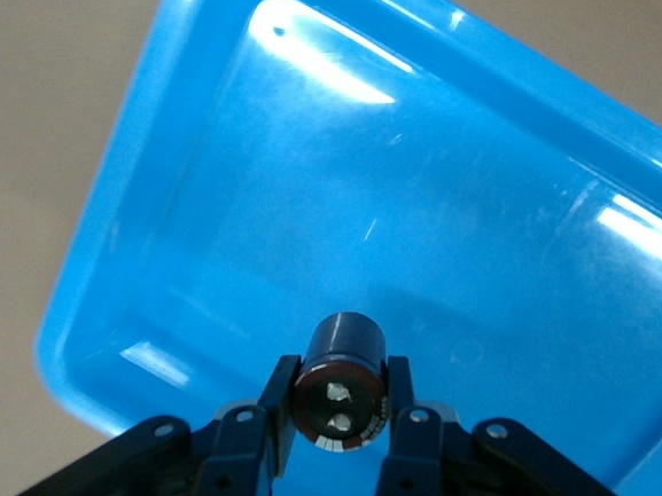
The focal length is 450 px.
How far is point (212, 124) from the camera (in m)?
0.215
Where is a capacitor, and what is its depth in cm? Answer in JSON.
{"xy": [340, 392], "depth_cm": 13.6}
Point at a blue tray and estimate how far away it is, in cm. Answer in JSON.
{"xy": [335, 144], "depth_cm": 21.2}
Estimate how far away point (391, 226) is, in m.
0.219
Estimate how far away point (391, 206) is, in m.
0.217
